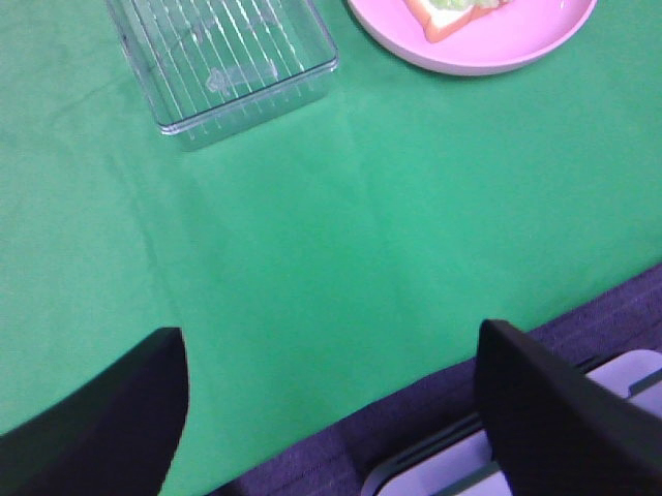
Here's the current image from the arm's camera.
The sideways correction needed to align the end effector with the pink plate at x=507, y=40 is 14.7 centimeters right.
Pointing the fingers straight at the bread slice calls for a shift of 9.0 centimeters right and 7.8 centimeters up.
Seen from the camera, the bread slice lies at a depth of 39.4 centimeters.
